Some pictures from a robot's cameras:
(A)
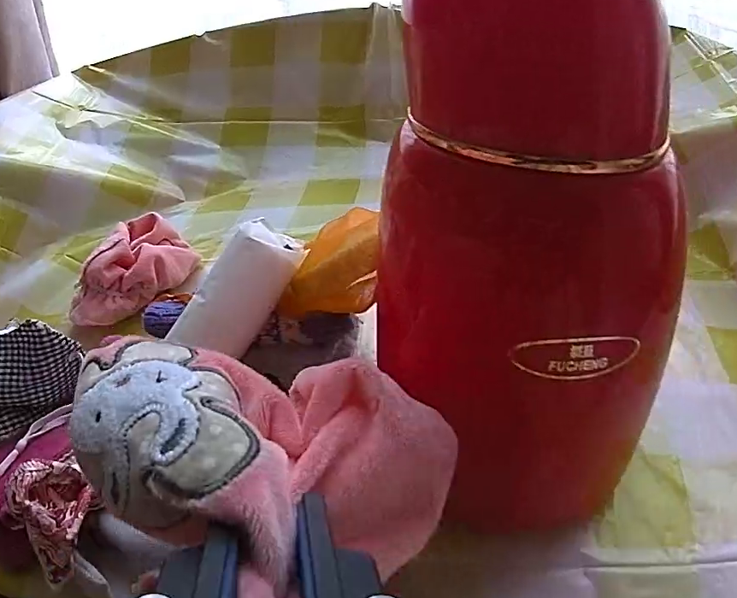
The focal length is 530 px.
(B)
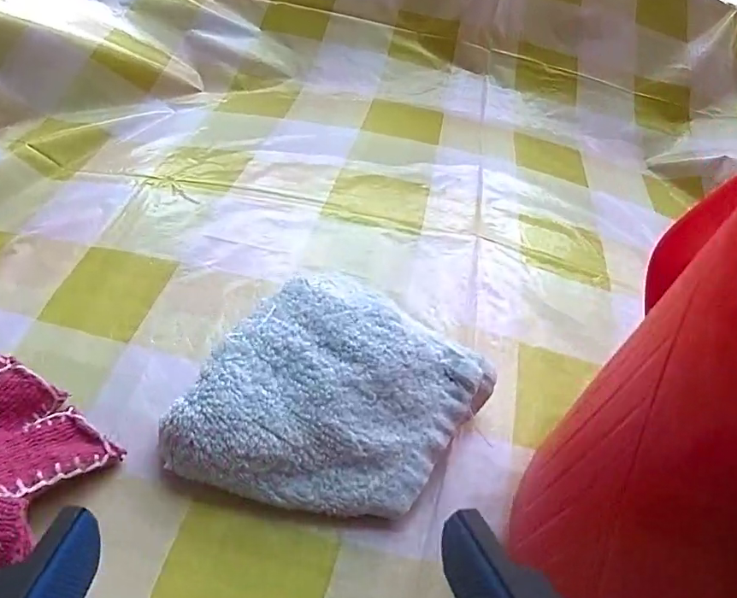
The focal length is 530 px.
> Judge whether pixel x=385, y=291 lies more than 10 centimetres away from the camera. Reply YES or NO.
YES
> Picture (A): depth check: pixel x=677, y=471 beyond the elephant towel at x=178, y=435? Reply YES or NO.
YES
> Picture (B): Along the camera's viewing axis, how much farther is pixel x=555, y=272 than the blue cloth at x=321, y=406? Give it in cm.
10.4
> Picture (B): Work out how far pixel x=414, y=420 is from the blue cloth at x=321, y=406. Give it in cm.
3.3
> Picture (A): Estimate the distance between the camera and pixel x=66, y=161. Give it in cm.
48.3
